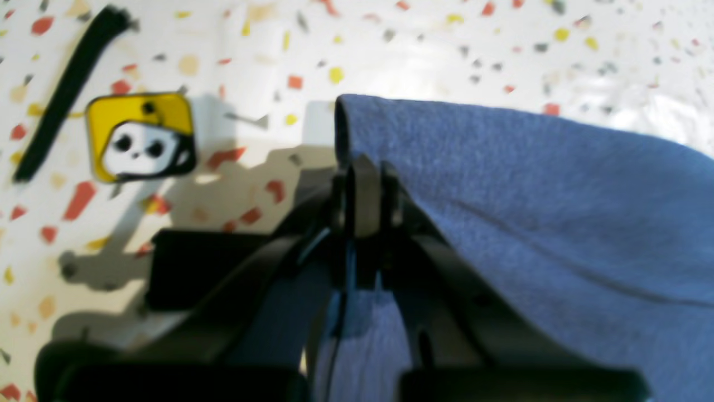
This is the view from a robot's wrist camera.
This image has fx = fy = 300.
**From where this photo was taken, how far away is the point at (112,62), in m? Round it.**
Depth: 0.16 m.

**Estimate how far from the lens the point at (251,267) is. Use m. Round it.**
Roughly 0.07 m from the viewpoint.

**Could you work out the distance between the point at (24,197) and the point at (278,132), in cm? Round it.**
Just about 12 cm.

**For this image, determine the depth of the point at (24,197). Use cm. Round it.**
14 cm, roughly.

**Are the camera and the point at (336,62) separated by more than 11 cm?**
Yes

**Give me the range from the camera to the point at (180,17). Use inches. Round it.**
Approximately 7 in.

